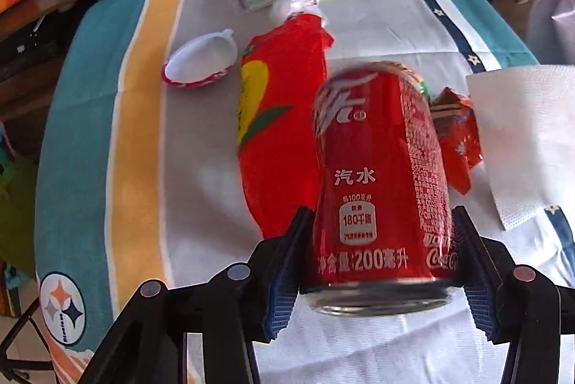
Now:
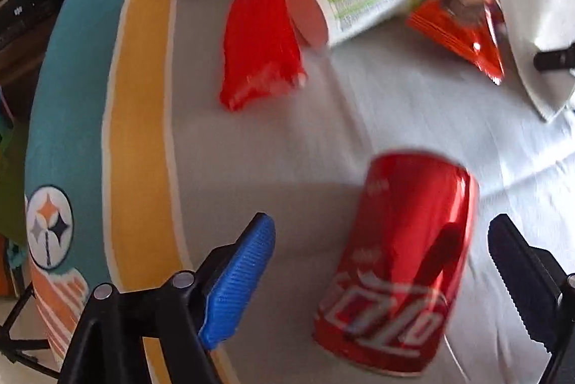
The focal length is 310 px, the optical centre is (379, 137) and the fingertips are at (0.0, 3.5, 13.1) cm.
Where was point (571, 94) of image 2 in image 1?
[546, 189]
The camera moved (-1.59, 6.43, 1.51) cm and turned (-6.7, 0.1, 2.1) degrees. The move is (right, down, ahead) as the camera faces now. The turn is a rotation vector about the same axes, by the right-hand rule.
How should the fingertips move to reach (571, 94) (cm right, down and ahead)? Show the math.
Match in image 1: (546, 189)
Lens distortion: too large to triangulate
Depth by eye: about 22.3 cm
Right of the camera: about 16.2 cm
Down from the camera: about -3.6 cm
Offset = (right, down, depth) - fingertips = (16.2, -3.6, 22.3) - (0.0, 3.5, 13.1) = (16.2, -7.1, 9.2) cm
Between the fingers? no
